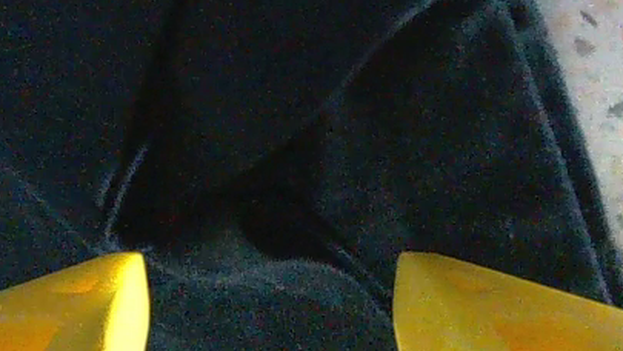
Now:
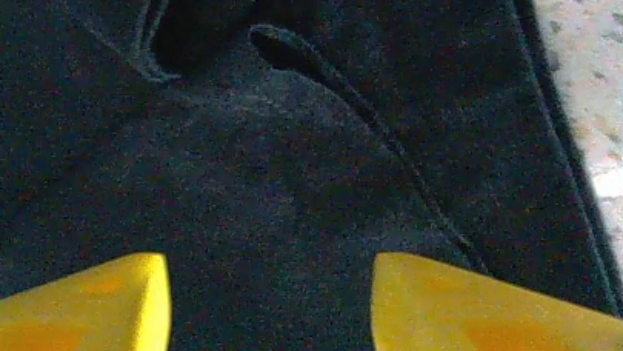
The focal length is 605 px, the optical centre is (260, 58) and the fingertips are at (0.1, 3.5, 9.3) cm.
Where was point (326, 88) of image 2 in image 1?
[333, 268]
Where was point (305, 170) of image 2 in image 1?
out of view
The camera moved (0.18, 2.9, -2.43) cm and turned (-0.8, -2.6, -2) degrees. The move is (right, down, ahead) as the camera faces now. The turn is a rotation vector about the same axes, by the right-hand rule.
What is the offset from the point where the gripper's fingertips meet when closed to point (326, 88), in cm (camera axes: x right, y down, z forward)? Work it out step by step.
In image 1: (333, 268)
Lens distortion: small
With the camera's turn undone = (333, 268) rotated by (0.8, 2.6, 2) degrees = (353, 263)
Parallax in y = 263 - 88 = 175 px
Pixels from centre = 263 - 58 = 205 px
Depth = (focal length · move down - pixels from centre · move ahead) / parallax = (605 · 2.9 - 205 · (-2.43)) / 175 = (1754.5 - (-498.15)) / 175 = 2252.65 / 175 = 12.9 cm
Right of the camera = (x - centre x) · depth / focal length = (326 - 260) · 12.9 / 605 = 1.4 cm
Down from the camera = (y - centre y) · depth / focal length = (88 - 58) · 12.9 / 605 = 0.6 cm
Offset = (right, down, depth) - fingertips = (1.4, 0.6, 12.9) - (0.1, 3.5, 9.3) = (1.3, -2.9, 3.6) cm
Between the fingers? no
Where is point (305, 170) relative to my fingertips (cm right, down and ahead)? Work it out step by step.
In image 1: out of view, so can't triangulate
Estimated depth ≈ 13.8 cm
Right of the camera = (x - centre x) · depth / focal length = (305 - 260) · 13.8 / 605 = 1.0 cm
Down from the camera = (y - centre y) · depth / focal length = (170 - 58) · 13.8 / 605 = 2.6 cm
Offset = (right, down, depth) - fingertips = (1.0, 2.6, 13.8) - (0.1, 3.5, 9.3) = (0.9, -0.9, 4.5) cm
Between the fingers? no
